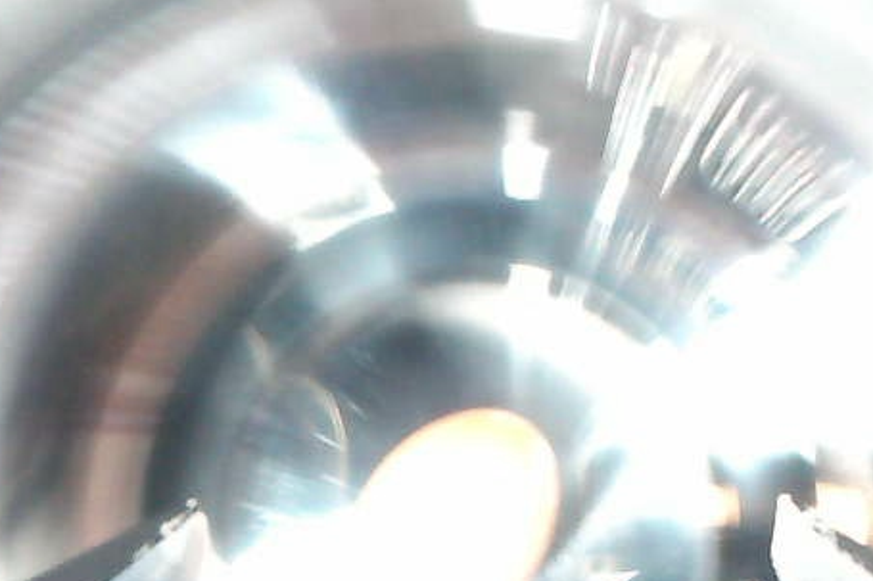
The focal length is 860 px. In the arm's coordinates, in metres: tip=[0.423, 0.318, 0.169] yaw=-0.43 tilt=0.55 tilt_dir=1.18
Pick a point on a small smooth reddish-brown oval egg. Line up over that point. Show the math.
Small smooth reddish-brown oval egg: pixel (457, 524)
Where the gripper would land: (514, 522)
Offset right in the image ≈ -0.017 m
Offset up in the image ≈ 0.000 m
Image right, in the arm's axes = (cos(yaw), sin(yaw)) = (cos(-0.43), sin(-0.43)) = (0.909, -0.417)
Image up, in the arm's axes = (-sin(yaw), cos(yaw)) = (0.417, 0.909)
Move = offset right × image right + offset up × image up = -0.017 × (0.909, -0.417) + 0.000 × (0.417, 0.909) = (-0.015, 0.007) m
Target = tip + move = (0.423, 0.318) + (-0.015, 0.007) = (0.408, 0.325) m
Length of the move = √((-0.015)² + 0.007²) = 0.017 m
Lined up before the move (within 0.02 m)? 0.017 < 0.02, so yes
